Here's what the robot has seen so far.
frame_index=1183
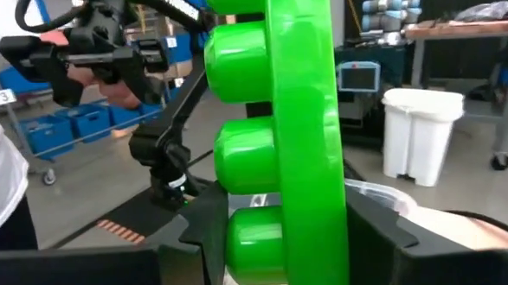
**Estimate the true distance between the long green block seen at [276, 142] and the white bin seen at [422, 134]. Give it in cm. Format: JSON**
{"result_cm": 202}

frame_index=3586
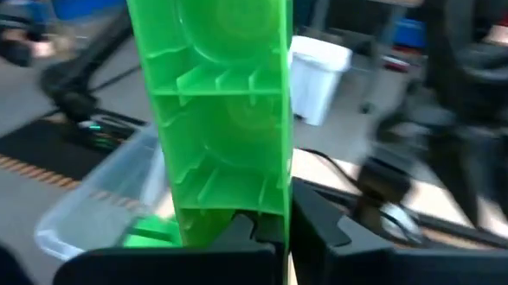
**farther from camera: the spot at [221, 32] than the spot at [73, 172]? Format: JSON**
{"result": false}

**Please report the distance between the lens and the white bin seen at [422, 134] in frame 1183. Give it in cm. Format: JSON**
{"result_cm": 179}

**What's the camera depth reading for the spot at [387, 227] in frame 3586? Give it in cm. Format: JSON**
{"result_cm": 48}

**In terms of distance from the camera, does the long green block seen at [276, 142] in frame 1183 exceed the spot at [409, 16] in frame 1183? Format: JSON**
{"result": false}

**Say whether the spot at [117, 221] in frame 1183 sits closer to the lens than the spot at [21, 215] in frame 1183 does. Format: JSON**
{"result": false}

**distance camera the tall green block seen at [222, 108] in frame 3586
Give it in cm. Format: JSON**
{"result_cm": 9}

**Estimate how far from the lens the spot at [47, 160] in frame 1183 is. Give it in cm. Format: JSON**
{"result_cm": 242}

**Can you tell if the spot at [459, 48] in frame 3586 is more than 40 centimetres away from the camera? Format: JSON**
{"result": false}

